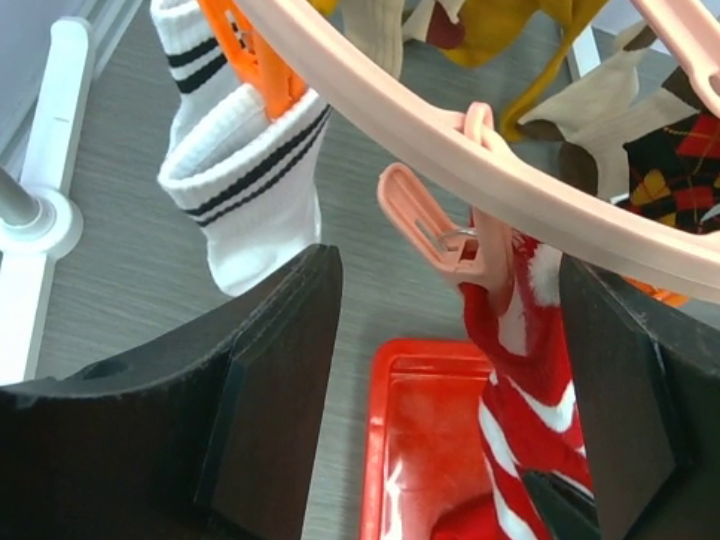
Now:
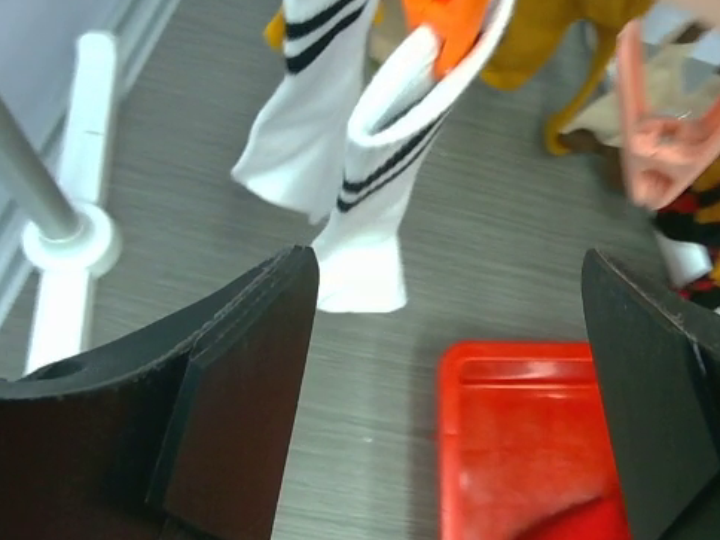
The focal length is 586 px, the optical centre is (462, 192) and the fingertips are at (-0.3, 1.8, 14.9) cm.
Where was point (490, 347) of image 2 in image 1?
[427, 341]
